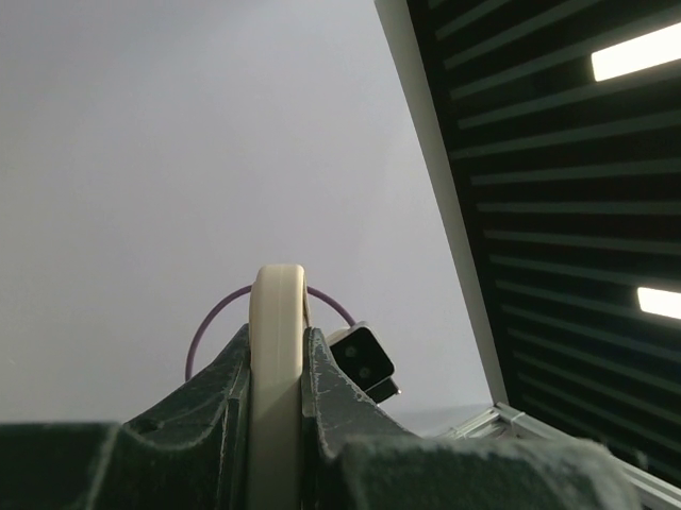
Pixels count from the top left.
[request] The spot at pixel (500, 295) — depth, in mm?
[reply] 3132
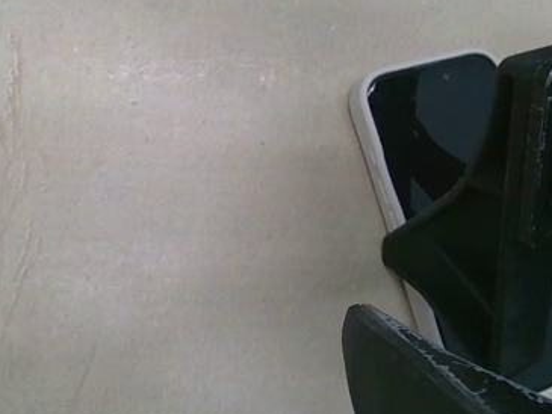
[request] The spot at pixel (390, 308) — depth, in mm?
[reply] 278
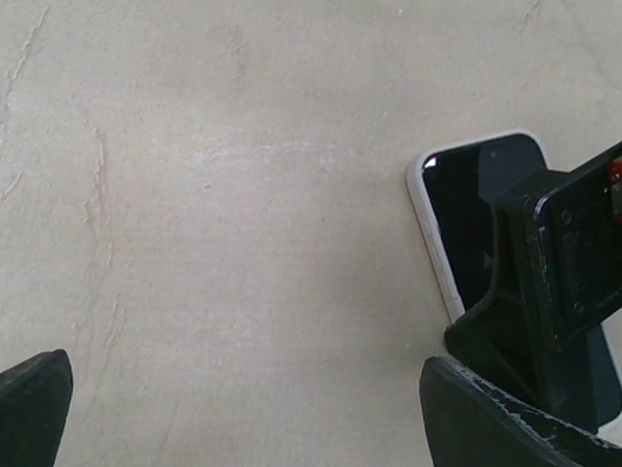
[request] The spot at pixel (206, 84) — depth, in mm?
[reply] 272
